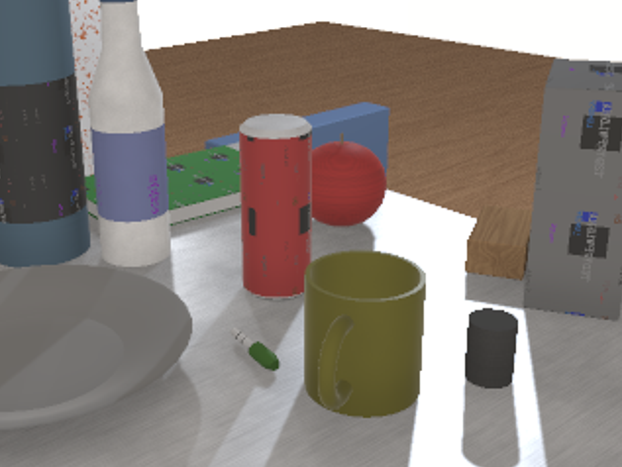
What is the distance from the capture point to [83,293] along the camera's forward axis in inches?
25.79

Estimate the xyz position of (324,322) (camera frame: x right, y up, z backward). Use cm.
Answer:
(0.7, -5.2, -52.2)

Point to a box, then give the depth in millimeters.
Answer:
[585, 187], 624 millimeters

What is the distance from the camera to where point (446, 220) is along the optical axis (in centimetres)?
83.0

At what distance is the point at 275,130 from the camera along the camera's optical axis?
0.62 m

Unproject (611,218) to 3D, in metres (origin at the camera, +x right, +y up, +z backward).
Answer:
(0.203, 0.010, -0.627)

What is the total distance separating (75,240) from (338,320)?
0.32m

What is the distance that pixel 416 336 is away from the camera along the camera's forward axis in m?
0.53

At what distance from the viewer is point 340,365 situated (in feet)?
1.73

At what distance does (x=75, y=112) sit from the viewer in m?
0.71

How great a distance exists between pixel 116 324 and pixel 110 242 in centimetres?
11.9

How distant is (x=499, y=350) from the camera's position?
0.56 metres

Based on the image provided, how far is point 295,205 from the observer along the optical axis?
0.65m

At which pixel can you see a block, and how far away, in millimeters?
(499, 242), 710 millimeters

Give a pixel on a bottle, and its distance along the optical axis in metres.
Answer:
(20, 83), 0.666 metres
